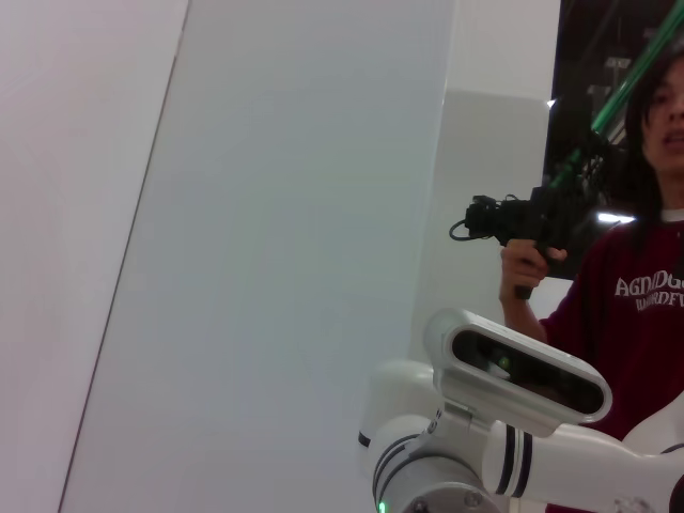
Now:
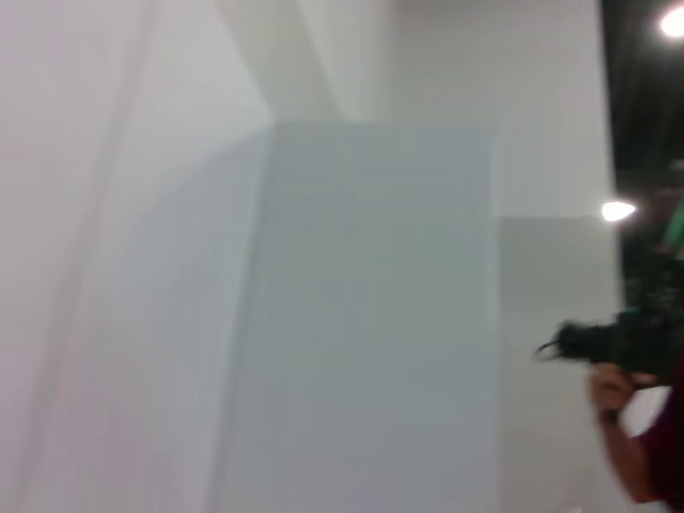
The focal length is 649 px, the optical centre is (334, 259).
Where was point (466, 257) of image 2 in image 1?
[417, 113]
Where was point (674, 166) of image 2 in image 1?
[609, 63]
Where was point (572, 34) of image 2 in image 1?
out of view
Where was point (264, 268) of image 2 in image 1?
[190, 101]
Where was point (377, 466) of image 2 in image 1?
[300, 324]
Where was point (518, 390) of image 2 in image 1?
[437, 266]
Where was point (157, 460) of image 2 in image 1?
[55, 298]
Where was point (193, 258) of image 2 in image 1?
[106, 71]
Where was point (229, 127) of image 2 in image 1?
out of view
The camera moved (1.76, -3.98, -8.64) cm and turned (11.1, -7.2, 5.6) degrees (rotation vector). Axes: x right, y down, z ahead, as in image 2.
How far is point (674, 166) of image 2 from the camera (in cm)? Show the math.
Same point in image 1: (609, 63)
Lens distortion: small
With the camera's turn undone = (609, 63) rotated by (-11.1, 7.2, -5.6) degrees = (681, 157)
Disparity in y = 157 − 166 = -9 px, too small to triangulate
Estimated depth ≈ 458.6 cm
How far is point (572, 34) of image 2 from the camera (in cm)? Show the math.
Same point in image 1: out of view, so can't triangulate
Estimated depth ≈ 242.1 cm
